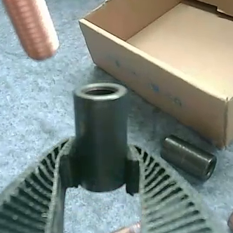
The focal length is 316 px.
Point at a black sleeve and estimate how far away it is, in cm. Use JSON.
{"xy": [100, 129], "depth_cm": 10.8}
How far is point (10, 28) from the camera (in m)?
0.406
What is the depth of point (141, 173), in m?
0.105
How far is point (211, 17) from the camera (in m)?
0.325
